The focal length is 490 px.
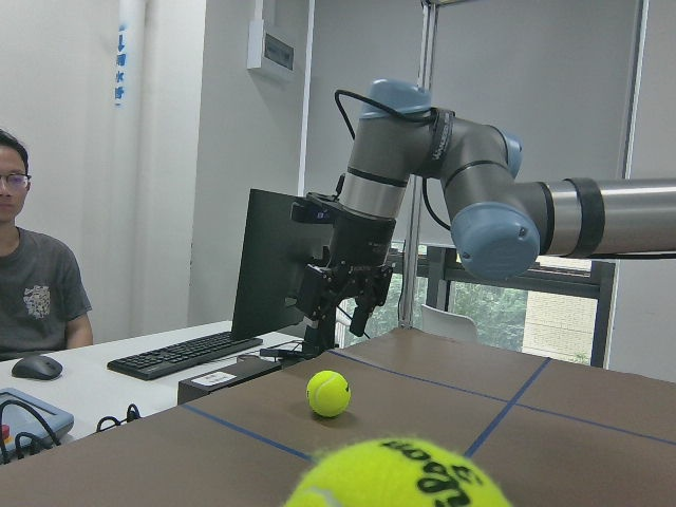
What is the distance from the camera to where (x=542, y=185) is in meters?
0.50

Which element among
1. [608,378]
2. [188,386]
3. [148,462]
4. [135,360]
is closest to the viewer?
[148,462]

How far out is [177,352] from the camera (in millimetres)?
1297

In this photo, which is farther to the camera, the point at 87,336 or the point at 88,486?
the point at 87,336

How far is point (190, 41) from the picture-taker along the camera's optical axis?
229.4cm

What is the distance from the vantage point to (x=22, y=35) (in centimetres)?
211.1

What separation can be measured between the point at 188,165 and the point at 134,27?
69.6 centimetres

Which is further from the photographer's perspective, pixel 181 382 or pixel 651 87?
pixel 651 87

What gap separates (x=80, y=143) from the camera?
2.38 meters

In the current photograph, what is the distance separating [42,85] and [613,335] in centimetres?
275.3

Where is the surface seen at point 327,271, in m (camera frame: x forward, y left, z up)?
(0.587, 0.012, -0.020)

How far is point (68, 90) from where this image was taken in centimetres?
229.8

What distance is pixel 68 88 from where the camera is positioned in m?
2.30

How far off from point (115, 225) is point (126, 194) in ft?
0.53

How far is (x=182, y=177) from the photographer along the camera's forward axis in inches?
92.34

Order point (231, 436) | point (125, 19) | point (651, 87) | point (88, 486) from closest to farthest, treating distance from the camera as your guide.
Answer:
point (88, 486)
point (231, 436)
point (651, 87)
point (125, 19)

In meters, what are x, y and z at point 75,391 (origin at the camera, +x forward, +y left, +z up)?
(1.017, 0.545, -0.282)

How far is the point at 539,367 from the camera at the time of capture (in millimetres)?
1100

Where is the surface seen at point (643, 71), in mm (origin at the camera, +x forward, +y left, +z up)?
(2043, -1280, 772)

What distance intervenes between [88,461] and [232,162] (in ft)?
6.86

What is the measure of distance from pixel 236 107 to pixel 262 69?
25.7 centimetres

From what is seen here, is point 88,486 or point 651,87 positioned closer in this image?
point 88,486

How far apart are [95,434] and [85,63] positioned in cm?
225.9
